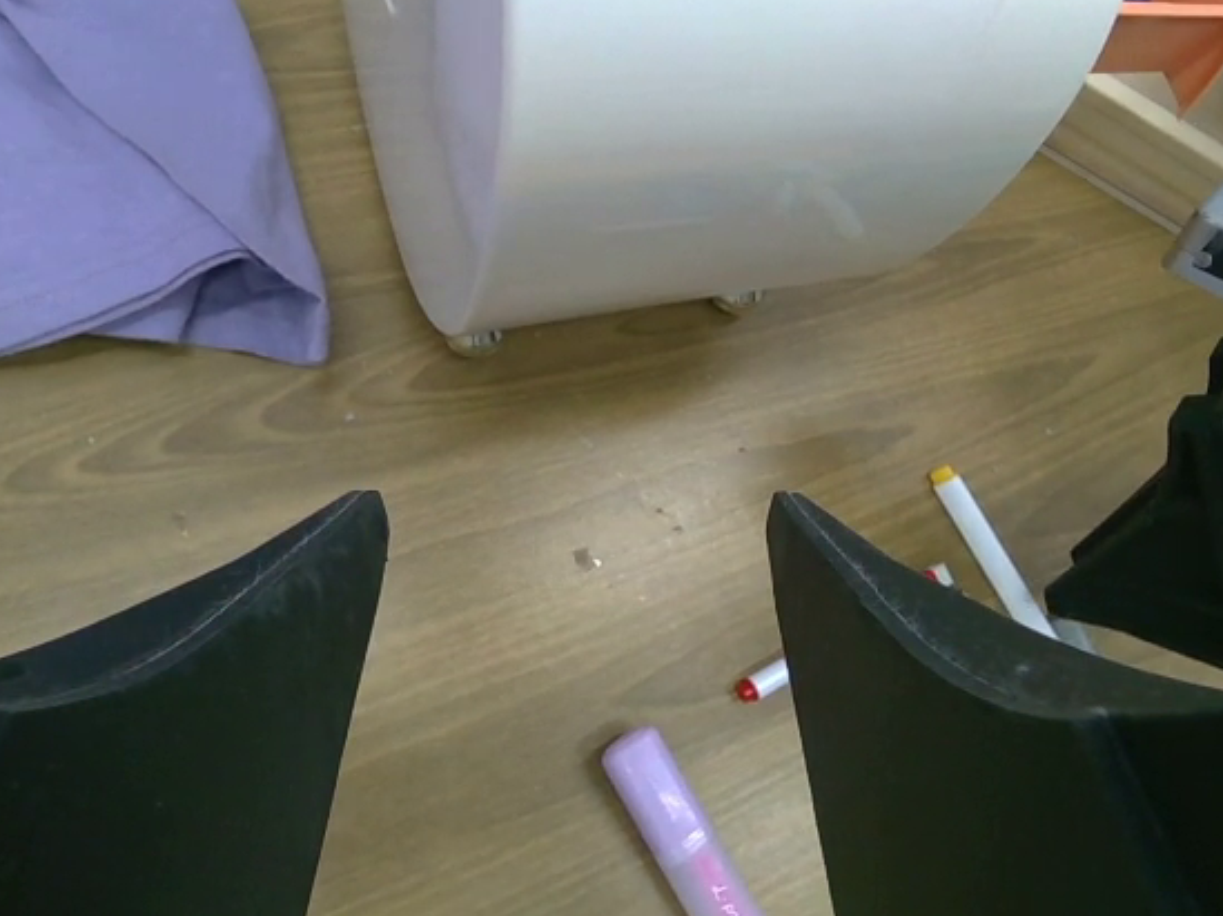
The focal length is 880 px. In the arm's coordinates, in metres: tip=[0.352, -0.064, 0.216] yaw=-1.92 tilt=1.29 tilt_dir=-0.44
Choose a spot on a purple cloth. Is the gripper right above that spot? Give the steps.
Purple cloth: at (94, 181)
Going straight down, the gripper lands at: (442, 653)
Offset right in the picture ~ -0.139 m
Offset up in the picture ~ 0.153 m
Picture right, in the arm's axes = (cos(yaw), sin(yaw)) = (cos(-1.92), sin(-1.92)) = (-0.342, -0.940)
Picture up, in the arm's axes = (-sin(yaw), cos(yaw)) = (0.940, -0.342)
Move = offset right * picture right + offset up * picture up = -0.139 * (-0.342, -0.940) + 0.153 * (0.940, -0.342) = (0.191, 0.078) m
Goal = tip + move = (0.352, -0.064) + (0.191, 0.078) = (0.543, 0.014) m
Distance to move = sqrt(0.191**2 + 0.078**2) = 0.206 m
Lined up (within 0.02 m)? 0.206 >= 0.02, so no
